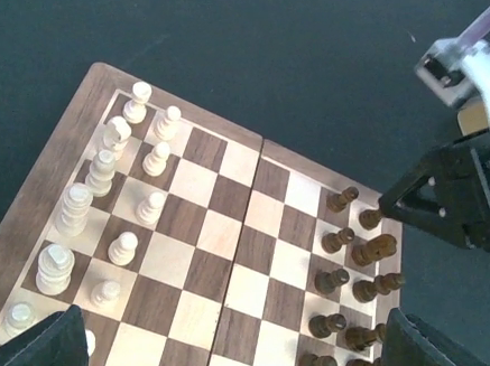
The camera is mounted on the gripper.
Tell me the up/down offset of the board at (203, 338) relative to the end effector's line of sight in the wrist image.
down by 0.13 meters

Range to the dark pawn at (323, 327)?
around 0.30 meters

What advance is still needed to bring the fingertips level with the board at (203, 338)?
around 0.13 meters

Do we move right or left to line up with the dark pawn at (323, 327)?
right

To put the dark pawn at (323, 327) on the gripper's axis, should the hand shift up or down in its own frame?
down

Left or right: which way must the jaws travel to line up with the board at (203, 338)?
left

